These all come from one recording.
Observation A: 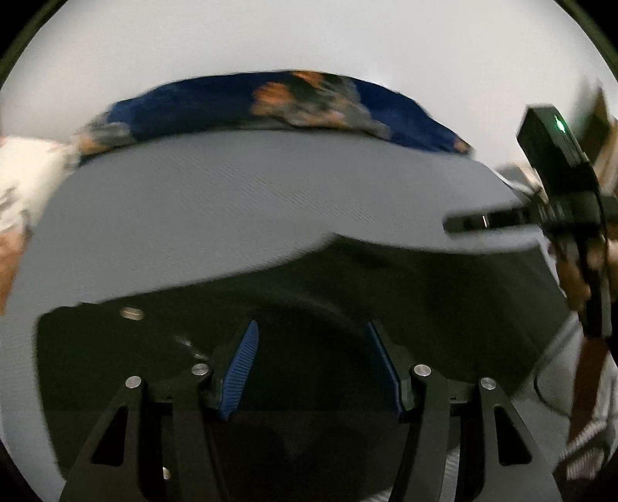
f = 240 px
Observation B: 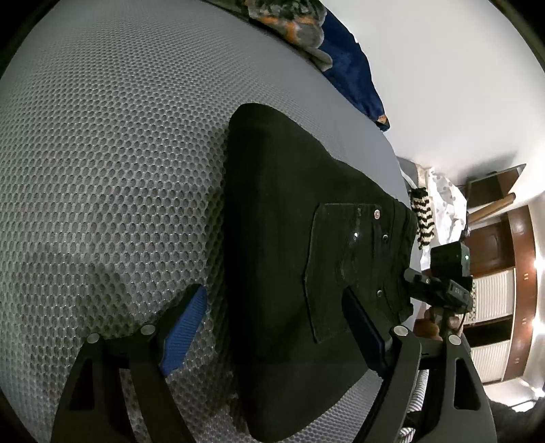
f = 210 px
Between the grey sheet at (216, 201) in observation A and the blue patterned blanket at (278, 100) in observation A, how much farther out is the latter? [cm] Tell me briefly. Roughly 9.8 cm farther from the camera.
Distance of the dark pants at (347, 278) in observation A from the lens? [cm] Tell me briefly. Approximately 22.7 cm.
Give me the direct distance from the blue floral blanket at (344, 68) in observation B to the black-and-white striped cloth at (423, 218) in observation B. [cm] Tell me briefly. Around 71.2 cm, point to point.
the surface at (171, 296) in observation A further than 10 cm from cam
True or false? True
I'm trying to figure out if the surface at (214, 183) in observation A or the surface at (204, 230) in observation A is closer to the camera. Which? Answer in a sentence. That's the surface at (204, 230) in observation A.
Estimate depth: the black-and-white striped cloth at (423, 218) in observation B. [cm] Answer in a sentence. The black-and-white striped cloth at (423, 218) in observation B sits about 75.3 cm away.
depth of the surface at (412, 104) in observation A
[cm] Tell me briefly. Maybe 45.2 cm.
